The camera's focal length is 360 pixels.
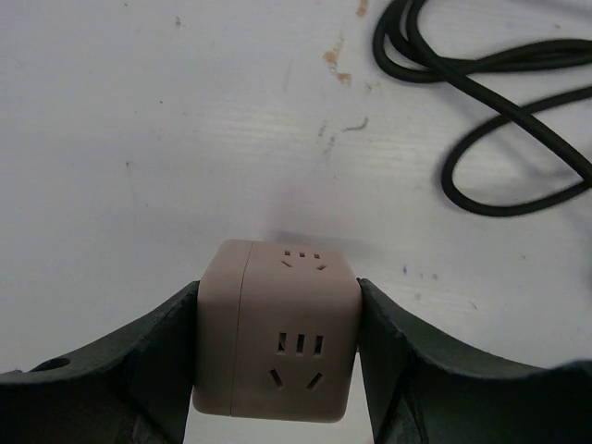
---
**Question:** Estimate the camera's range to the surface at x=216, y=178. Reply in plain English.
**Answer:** Close to 22.0 cm.

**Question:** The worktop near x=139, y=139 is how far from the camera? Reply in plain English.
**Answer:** About 22.1 cm from the camera.

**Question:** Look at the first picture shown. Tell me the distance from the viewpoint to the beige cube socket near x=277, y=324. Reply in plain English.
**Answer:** Its depth is about 11.7 cm.

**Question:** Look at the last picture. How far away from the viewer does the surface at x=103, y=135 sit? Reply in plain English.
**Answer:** It's 22.3 cm away.

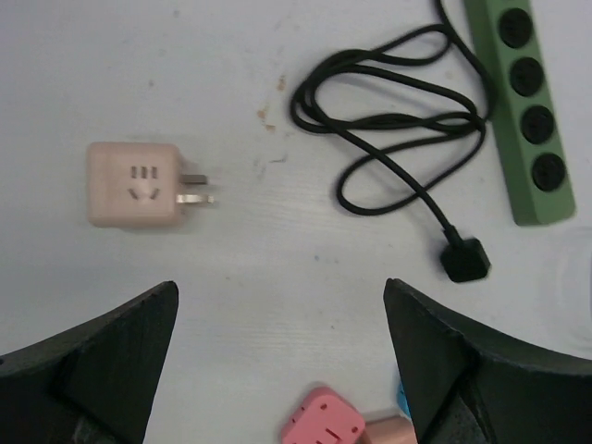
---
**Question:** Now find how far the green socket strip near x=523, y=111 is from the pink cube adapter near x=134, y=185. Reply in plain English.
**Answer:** Roughly 33.2 cm in a straight line.

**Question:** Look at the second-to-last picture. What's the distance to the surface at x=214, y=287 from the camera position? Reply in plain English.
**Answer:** Roughly 11.7 cm from the viewpoint.

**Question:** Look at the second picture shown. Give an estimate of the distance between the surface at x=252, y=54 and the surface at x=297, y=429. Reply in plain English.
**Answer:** My estimate is 31.7 cm.

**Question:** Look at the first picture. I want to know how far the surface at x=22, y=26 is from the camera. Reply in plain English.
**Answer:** That's 21.7 cm.

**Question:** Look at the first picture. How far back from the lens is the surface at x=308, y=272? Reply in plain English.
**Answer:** Somewhere near 12.7 cm.

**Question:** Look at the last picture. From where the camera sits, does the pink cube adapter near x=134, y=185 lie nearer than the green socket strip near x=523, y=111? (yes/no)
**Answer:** Yes

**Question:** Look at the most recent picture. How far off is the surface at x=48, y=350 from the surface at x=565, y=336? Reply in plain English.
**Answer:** Somewhere around 44.4 cm.

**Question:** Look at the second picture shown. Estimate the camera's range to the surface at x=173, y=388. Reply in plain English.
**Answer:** 29.3 cm or so.

